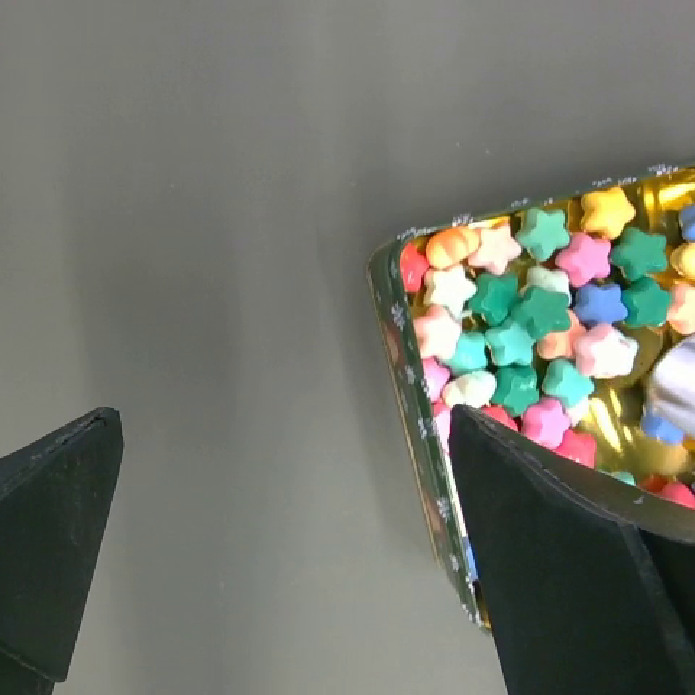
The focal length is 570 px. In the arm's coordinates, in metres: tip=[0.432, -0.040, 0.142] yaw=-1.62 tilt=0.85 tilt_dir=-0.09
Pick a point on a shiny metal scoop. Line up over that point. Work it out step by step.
Shiny metal scoop: pixel (692, 382)
Going straight down, the gripper lands at: (274, 384)
Offset right in the image ~ 0.190 m
Offset up in the image ~ 0.001 m
Image right, in the arm's axes = (cos(yaw), sin(yaw)) = (cos(-1.62), sin(-1.62)) = (-0.049, -0.999)
Image up, in the arm's axes = (-sin(yaw), cos(yaw)) = (0.999, -0.049)
Move = offset right * image right + offset up * image up = 0.190 * (-0.049, -0.999) + 0.001 * (0.999, -0.049) = (-0.008, -0.190) m
Target = tip + move = (0.432, -0.040) + (-0.008, -0.190) = (0.424, -0.230) m
Length of the move = sqrt((-0.008)**2 + (-0.190)**2) = 0.190 m
Already lined up (within 0.02 m)? 0.190 >= 0.02, so no
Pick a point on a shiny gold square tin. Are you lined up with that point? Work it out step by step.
Shiny gold square tin: pixel (666, 188)
Going straight down, the gripper lands at: (274, 384)
Offset right in the image ~ 0.179 m
Offset up in the image ~ 0.090 m
Image right, in the arm's axes = (cos(yaw), sin(yaw)) = (cos(-1.62), sin(-1.62)) = (-0.049, -0.999)
Image up, in the arm's axes = (-sin(yaw), cos(yaw)) = (0.999, -0.049)
Move = offset right * image right + offset up * image up = 0.179 * (-0.049, -0.999) + 0.090 * (0.999, -0.049) = (0.081, -0.183) m
Target = tip + move = (0.432, -0.040) + (0.081, -0.183) = (0.513, -0.223) m
Length of the move = sqrt(0.081**2 + (-0.183)**2) = 0.200 m
Lined up (within 0.02 m)? 0.200 >= 0.02, so no
